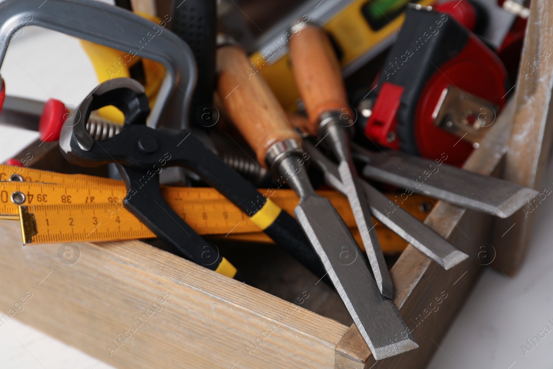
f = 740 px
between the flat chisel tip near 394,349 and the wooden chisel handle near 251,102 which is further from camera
wooden chisel handle
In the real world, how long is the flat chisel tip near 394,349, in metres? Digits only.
0.021
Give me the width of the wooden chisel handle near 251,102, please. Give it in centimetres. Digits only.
3.1
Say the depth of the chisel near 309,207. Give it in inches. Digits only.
16.0
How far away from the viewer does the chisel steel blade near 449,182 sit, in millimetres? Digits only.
423
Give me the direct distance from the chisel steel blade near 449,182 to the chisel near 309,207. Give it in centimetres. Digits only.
8.3
